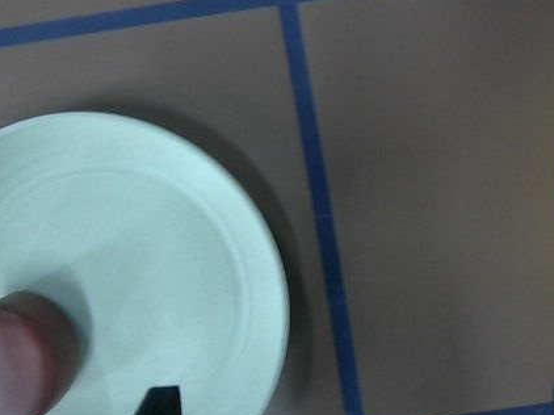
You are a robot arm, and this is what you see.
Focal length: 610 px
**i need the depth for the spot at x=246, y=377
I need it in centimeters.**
32 centimeters

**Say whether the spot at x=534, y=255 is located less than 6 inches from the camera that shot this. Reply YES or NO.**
NO

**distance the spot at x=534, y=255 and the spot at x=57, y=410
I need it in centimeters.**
27 centimeters

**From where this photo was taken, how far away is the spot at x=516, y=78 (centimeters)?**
31 centimeters

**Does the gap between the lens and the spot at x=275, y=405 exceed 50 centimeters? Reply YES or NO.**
NO

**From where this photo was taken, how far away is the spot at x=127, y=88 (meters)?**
0.33 meters

